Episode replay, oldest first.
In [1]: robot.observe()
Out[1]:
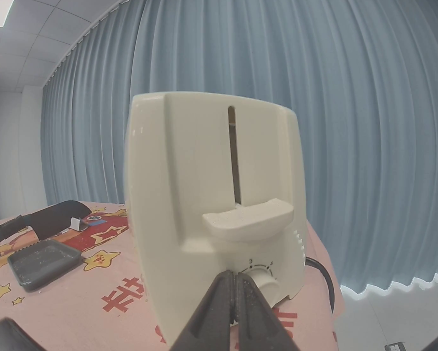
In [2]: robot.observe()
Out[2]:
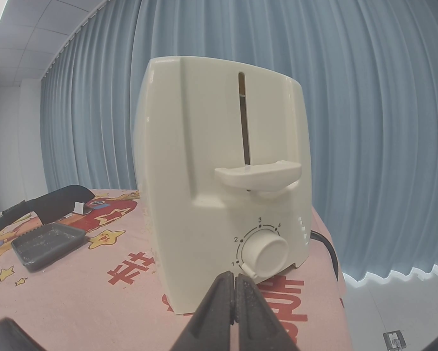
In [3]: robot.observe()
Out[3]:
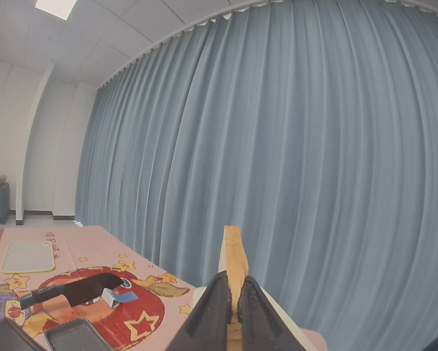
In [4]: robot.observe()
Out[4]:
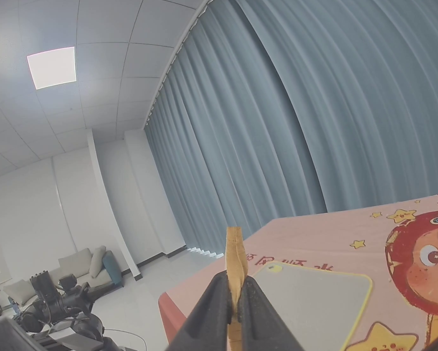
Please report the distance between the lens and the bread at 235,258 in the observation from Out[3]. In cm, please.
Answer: around 9 cm
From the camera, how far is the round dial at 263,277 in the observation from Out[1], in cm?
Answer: around 9 cm
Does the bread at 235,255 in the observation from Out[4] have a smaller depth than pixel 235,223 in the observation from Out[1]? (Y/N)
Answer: N
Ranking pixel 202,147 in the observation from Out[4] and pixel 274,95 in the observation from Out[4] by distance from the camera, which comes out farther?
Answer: pixel 202,147 in the observation from Out[4]
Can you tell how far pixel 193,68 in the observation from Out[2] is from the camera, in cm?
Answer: around 8 cm
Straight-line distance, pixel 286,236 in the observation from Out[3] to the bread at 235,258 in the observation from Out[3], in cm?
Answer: around 83 cm
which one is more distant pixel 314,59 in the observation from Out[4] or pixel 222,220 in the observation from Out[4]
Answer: pixel 222,220 in the observation from Out[4]
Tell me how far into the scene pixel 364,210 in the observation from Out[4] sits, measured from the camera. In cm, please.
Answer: around 40 cm
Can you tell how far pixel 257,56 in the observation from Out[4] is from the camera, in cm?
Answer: around 109 cm
